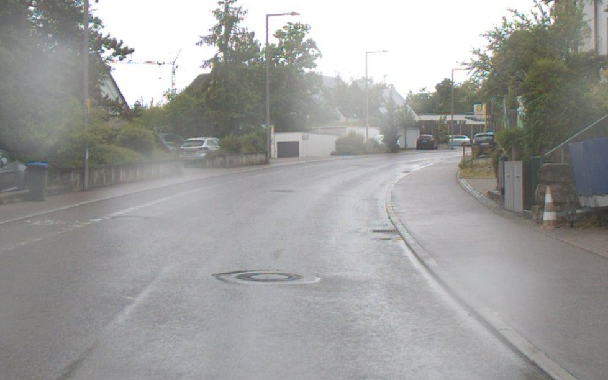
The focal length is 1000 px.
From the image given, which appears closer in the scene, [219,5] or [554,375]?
[554,375]

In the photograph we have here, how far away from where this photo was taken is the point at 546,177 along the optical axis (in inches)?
767

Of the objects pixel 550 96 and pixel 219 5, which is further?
pixel 219 5

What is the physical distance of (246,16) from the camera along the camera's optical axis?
194ft

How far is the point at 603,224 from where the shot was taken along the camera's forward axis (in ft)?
60.6

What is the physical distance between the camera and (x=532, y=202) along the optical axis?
2094 cm

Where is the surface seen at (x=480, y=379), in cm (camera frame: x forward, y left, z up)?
(715, -124, -127)

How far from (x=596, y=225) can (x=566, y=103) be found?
3534 millimetres

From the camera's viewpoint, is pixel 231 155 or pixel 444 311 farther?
pixel 231 155

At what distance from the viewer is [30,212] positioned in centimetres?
2177

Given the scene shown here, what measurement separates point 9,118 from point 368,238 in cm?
1478

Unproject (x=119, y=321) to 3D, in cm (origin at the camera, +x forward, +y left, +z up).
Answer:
(906, 167, -113)

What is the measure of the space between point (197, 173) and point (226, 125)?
15.2 m

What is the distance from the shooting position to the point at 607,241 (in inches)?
615

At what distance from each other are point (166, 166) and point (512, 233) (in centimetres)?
2365

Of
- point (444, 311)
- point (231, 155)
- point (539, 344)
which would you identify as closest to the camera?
point (539, 344)

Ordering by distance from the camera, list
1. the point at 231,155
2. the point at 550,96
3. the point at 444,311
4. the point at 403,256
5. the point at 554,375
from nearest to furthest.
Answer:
the point at 554,375
the point at 444,311
the point at 403,256
the point at 550,96
the point at 231,155

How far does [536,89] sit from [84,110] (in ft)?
50.1

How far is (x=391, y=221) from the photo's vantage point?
848 inches

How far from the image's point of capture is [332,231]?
19.2 m

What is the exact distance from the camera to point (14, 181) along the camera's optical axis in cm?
2601

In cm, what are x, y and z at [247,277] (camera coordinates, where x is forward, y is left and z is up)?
(1220, 69, -101)

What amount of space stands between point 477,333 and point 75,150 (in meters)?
21.9
